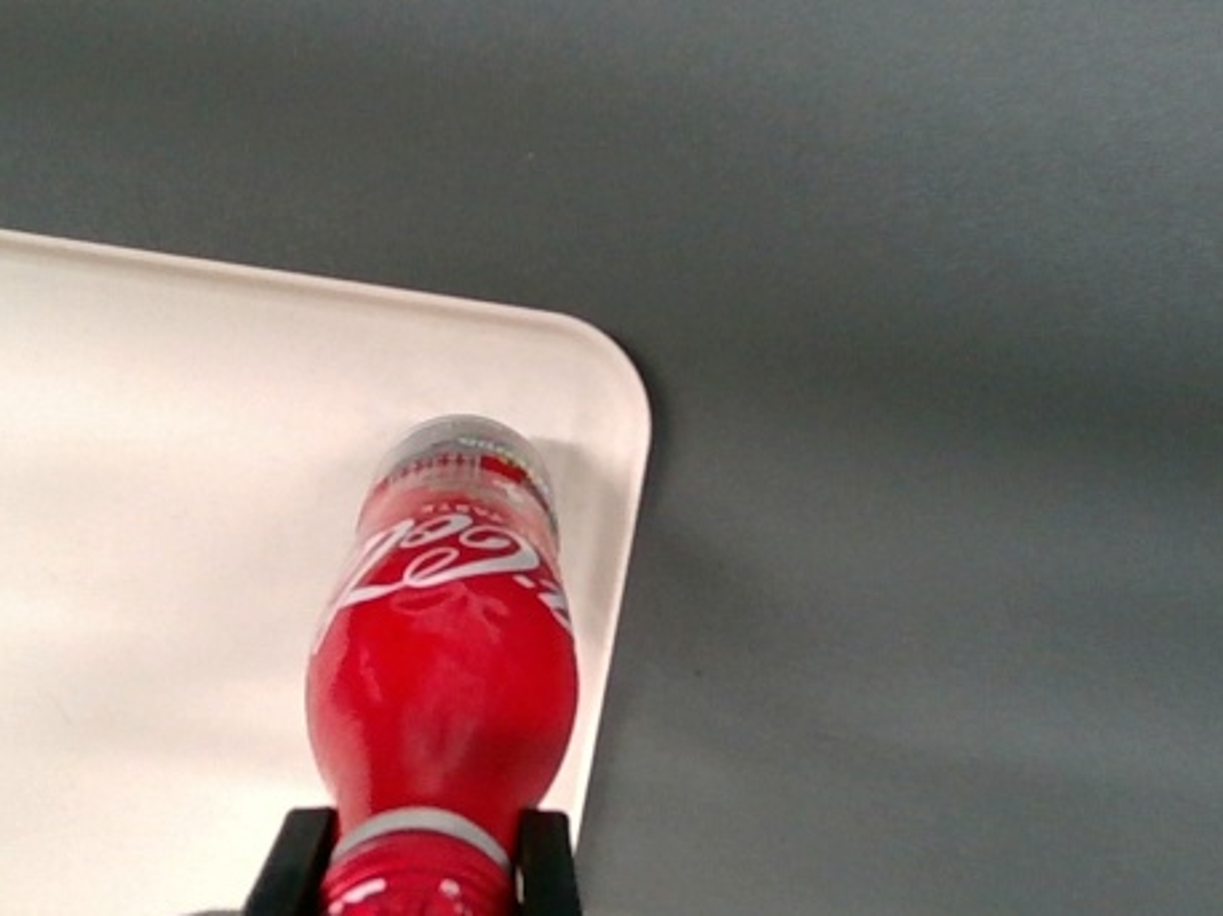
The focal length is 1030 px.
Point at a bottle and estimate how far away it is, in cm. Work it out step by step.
Position in the image: (436, 676)
Edges: (316, 757), (564, 757)
Apparent span = 564 - 316 = 248 px
Real span ~ 4.4 cm
Distance = focal length * real span / apparent span = 1030 * 4.4 / 248 = 18.3 cm
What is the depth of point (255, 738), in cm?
34.0
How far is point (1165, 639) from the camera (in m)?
0.314
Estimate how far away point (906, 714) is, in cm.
32.3
